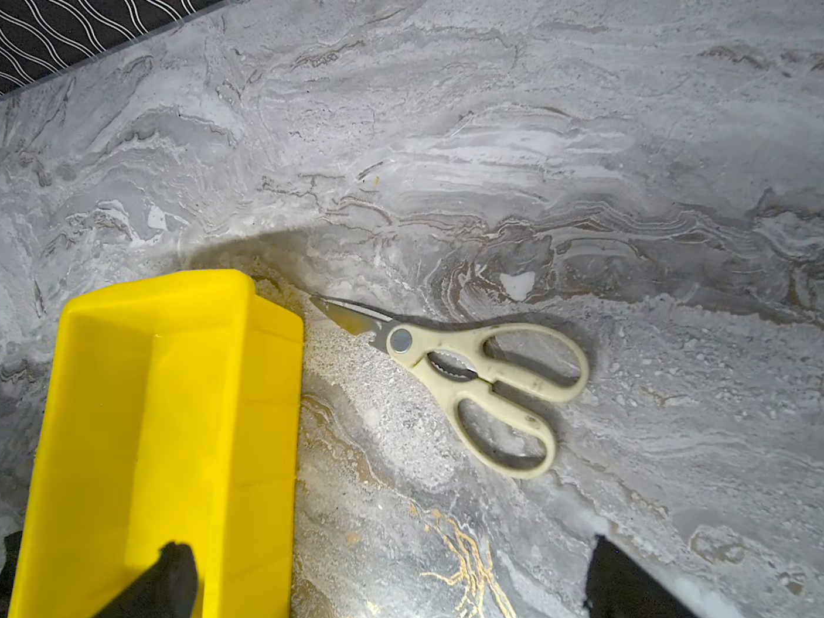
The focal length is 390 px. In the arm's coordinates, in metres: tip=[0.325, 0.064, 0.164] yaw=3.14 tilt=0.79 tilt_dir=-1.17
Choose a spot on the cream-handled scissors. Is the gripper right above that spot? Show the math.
Cream-handled scissors: pixel (422, 356)
Where the gripper would land: (489, 496)
Error right in the picture ≈ -0.036 m
Error up in the picture ≈ 0.081 m
Picture right, in the arm's axes = (cos(yaw), sin(yaw)) = (cos(3.14), sin(3.14)) = (-1.000, 0.002)
Picture up, in the arm's axes = (-sin(yaw), cos(yaw)) = (-0.002, -1.000)
Move = error right * picture right + error up * picture up = -0.036 * (-1.000, 0.002) + 0.081 * (-0.002, -1.000) = (0.036, -0.081) m
New position = tip + move = (0.325, 0.064) + (0.036, -0.081) = (0.361, -0.017) m
Distance to move = sqrt(0.036^2 + (-0.081)^2) = 0.089 m
Lined up (within 0.02 m)? 0.089 >= 0.02, so no
